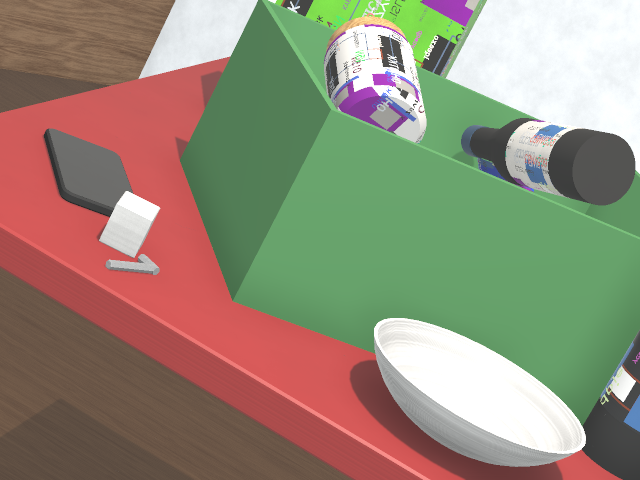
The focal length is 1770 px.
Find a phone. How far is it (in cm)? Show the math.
Pixel: (86, 172)
Edge pixels: (51, 161), (132, 192)
Span in the image = sqrt((132 - 51)^2 + (192 - 161)^2) = 87 px
Physical span: about 7.1 cm
Depth = focal length * physical span / span in the image = 1770 * 7.1 / 87 = 144.4 cm
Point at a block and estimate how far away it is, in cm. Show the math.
Pixel: (129, 224)
Edge pixels: (116, 249), (141, 199)
Span in the image = sqrt((141 - 116)^2 + (249 - 199)^2) = 56 px
Physical span: about 4.4 cm
Depth = focal length * physical span / span in the image = 1770 * 4.4 / 56 = 139.1 cm
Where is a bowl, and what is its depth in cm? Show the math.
Pixel: (473, 396)
Edge pixels: (374, 341), (566, 456)
Span in the image = sqrt((566 - 374)^2 + (456 - 341)^2) = 224 px
Physical span: about 16.2 cm
Depth = focal length * physical span / span in the image = 1770 * 16.2 / 224 = 128.0 cm
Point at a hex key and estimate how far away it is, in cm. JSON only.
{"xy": [134, 266], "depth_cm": 131.8}
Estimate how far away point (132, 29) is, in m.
4.968
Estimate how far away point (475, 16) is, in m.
1.762
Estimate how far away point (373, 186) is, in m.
1.350
